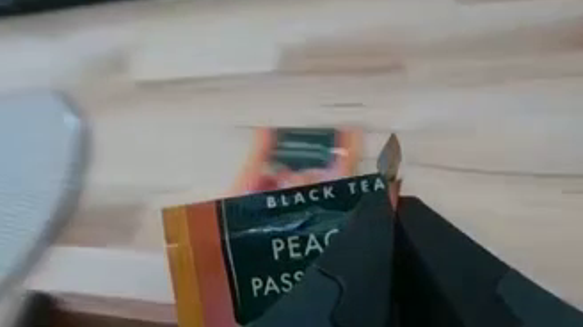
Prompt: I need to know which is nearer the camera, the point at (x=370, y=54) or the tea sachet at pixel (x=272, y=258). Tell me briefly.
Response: The tea sachet at pixel (x=272, y=258).

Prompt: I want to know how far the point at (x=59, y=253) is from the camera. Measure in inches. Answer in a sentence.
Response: The camera is 14.5 inches from the point at (x=59, y=253).

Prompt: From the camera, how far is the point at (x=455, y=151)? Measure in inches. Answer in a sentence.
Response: That's 11.7 inches.

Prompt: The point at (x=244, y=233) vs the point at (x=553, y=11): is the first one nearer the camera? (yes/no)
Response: yes

